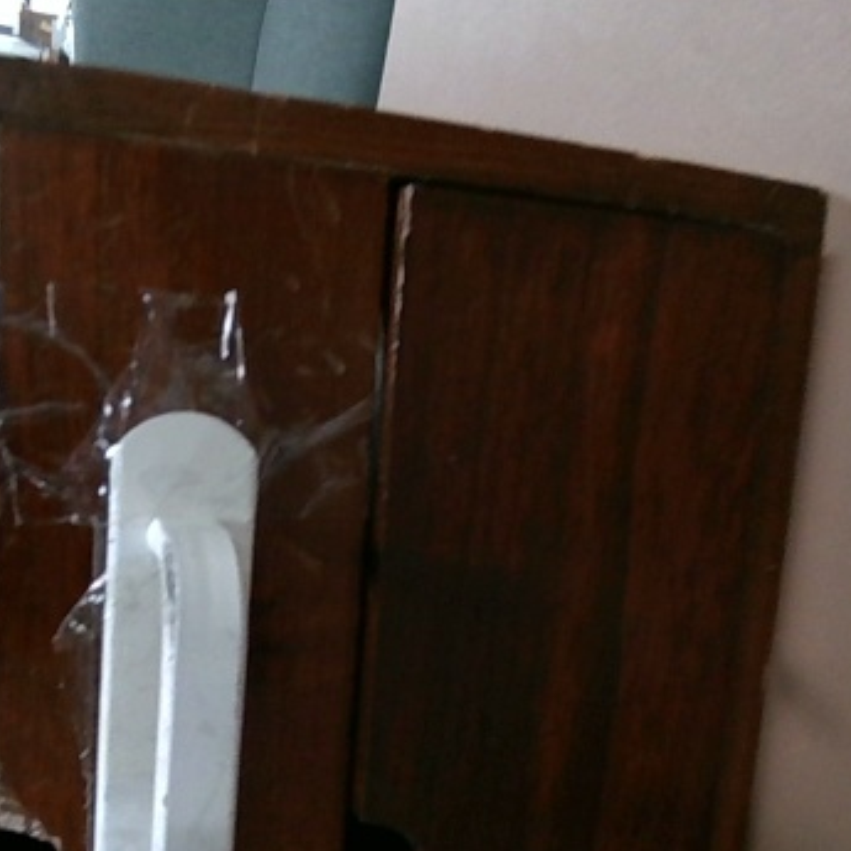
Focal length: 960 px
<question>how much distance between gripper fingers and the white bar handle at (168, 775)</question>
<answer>~17 millimeters</answer>
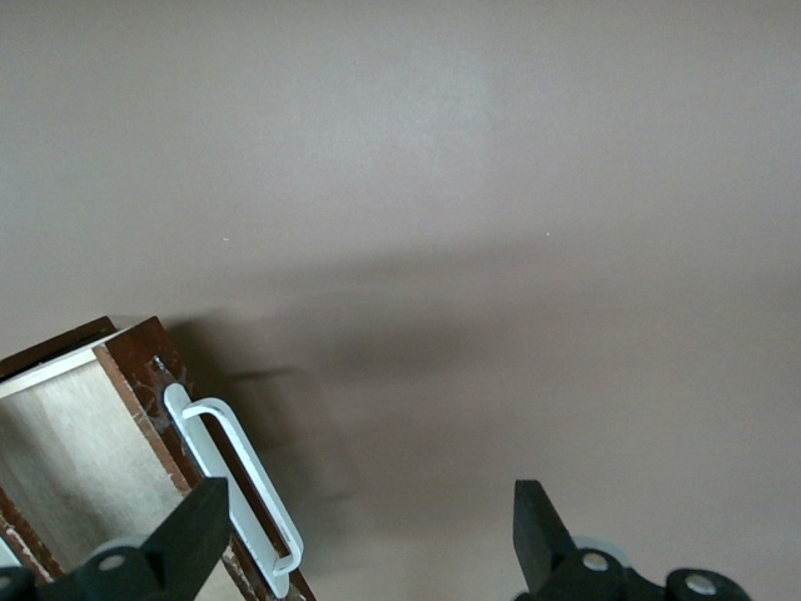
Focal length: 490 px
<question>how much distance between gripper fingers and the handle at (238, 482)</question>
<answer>~324 millimeters</answer>
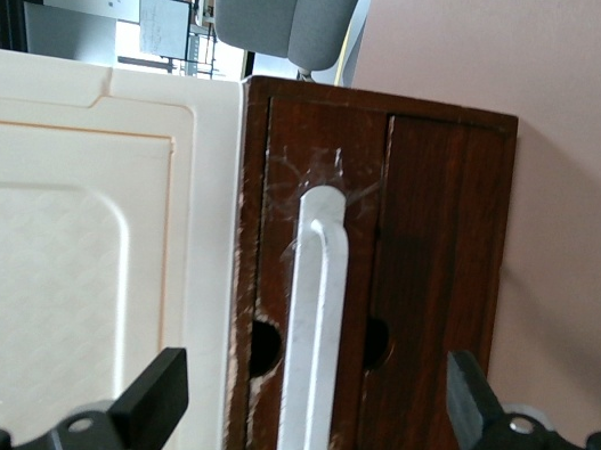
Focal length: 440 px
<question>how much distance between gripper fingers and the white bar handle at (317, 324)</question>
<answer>~108 millimeters</answer>
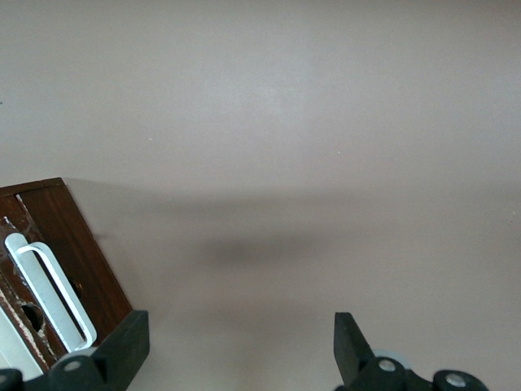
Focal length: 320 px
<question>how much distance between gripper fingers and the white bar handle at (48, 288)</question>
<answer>~397 millimeters</answer>
